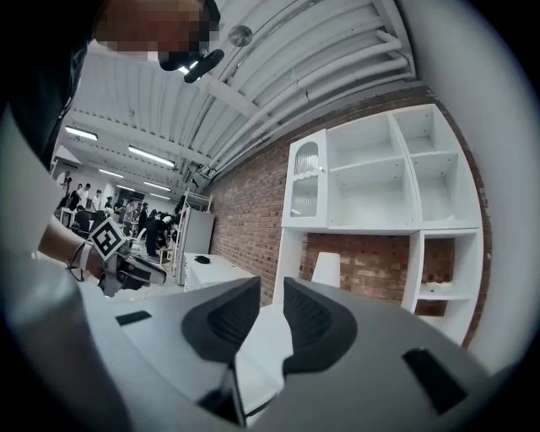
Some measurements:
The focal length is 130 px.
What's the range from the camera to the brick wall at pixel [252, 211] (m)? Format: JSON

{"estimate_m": 1.717}

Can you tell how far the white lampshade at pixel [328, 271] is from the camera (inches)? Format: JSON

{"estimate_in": 23.1}

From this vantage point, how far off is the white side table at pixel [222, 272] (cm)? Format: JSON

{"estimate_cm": 129.2}

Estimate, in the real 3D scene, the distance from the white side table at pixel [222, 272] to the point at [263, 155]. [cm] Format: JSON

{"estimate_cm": 172.7}

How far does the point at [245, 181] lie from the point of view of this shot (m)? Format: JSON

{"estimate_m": 2.085}

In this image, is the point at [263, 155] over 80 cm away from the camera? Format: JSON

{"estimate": true}

